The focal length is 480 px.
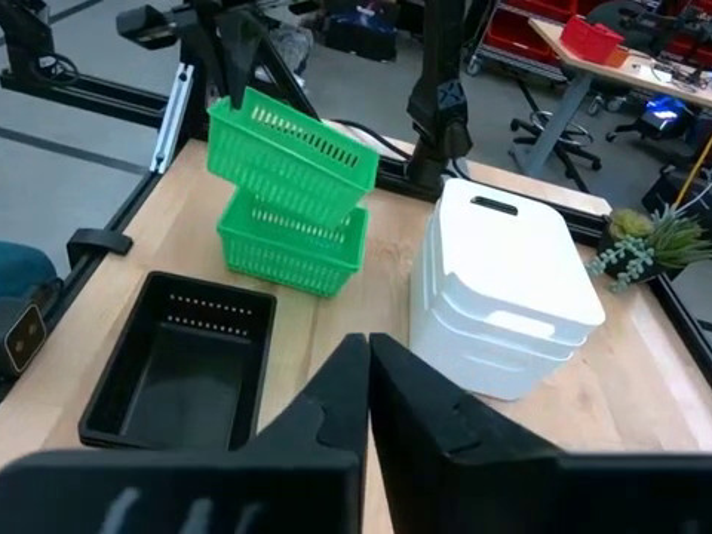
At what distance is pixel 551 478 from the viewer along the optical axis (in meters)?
0.038

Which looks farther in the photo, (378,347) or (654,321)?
(654,321)

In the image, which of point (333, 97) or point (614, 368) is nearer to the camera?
point (614, 368)

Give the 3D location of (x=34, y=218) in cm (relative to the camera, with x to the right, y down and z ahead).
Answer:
(-110.4, -16.6, 155.9)

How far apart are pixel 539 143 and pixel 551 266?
8.213 ft

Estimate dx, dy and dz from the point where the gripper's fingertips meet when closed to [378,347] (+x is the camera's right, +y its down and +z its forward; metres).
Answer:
(0.002, -0.003, -0.013)

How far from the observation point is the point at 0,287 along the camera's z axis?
363 mm

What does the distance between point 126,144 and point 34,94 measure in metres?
1.504

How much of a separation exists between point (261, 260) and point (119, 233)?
0.518 feet

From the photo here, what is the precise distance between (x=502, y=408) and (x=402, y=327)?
126 mm

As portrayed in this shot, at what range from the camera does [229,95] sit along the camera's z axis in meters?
0.428

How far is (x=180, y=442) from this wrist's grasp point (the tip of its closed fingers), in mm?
304

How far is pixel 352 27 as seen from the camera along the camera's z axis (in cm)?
341.8

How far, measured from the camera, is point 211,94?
2.191ft

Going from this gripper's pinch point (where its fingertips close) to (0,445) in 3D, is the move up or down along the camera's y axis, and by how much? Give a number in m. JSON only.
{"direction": "down", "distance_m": 0.109}

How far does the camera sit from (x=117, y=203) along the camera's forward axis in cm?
173.2

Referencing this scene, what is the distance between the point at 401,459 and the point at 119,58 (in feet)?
10.153

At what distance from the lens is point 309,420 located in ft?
0.213

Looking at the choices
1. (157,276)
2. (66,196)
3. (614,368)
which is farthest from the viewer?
(66,196)

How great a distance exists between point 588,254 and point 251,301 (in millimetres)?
548

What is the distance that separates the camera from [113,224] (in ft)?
1.687

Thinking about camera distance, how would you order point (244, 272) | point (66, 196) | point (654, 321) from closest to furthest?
point (244, 272), point (654, 321), point (66, 196)

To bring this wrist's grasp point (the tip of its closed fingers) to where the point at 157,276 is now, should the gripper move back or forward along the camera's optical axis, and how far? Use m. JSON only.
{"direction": "forward", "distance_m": 0.286}

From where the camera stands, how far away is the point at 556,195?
0.861 m

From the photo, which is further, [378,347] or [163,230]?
[163,230]

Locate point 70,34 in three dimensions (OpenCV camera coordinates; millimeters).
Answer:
(-1664, -1353, 2657)

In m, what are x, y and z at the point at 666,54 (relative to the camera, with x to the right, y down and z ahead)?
(1.808, -1.245, 2.935)
